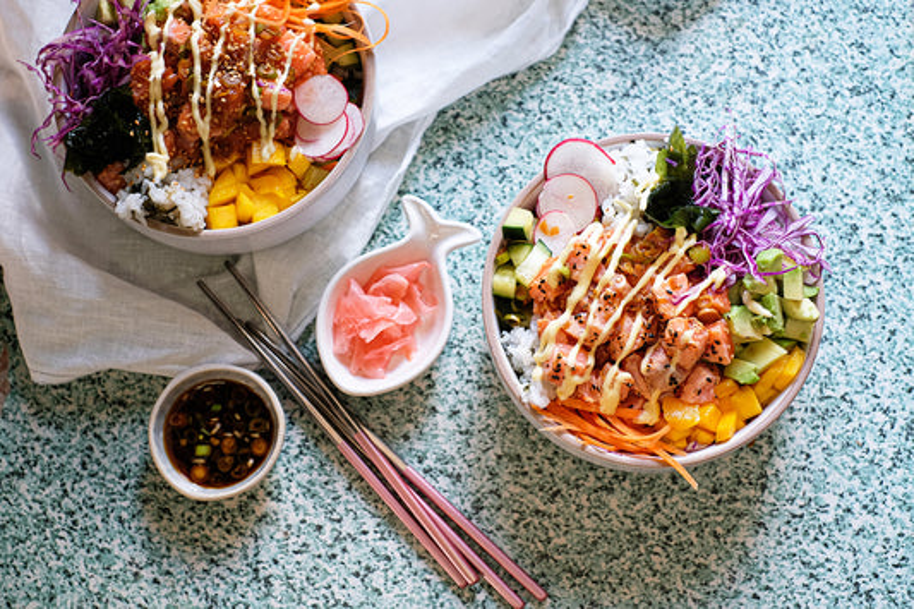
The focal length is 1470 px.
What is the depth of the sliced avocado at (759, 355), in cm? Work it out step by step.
Endpoints: (737, 355), (787, 350)
Physical size ≈ 2.3 cm
Size in pixels = sqrt((787 - 737)^2 + (355 - 350)^2) = 50 px
Distance = focal length * physical size / size in pixels = 1470 * 2.3 / 50 = 67.6 cm
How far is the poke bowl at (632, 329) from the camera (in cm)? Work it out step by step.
Endpoints: (483, 326), (824, 326)
Physical size ≈ 15.6 cm
Size in pixels = 824 - 483 = 341 px
Distance = focal length * physical size / size in pixels = 1470 * 15.6 / 341 = 67.2 cm
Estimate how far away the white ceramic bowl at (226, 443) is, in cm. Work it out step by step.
Endpoints: (148, 433), (284, 433)
Physical size ≈ 6.6 cm
Size in pixels = 284 - 148 = 136 px
Distance = focal length * physical size / size in pixels = 1470 * 6.6 / 136 = 71.3 cm
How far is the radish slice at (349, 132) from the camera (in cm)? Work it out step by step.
Endpoints: (357, 105), (326, 161)
Physical size ≈ 3.0 cm
Size in pixels = sqrt((357 - 326)^2 + (161 - 105)^2) = 64 px
Distance = focal length * physical size / size in pixels = 1470 * 3.0 / 64 = 68.9 cm
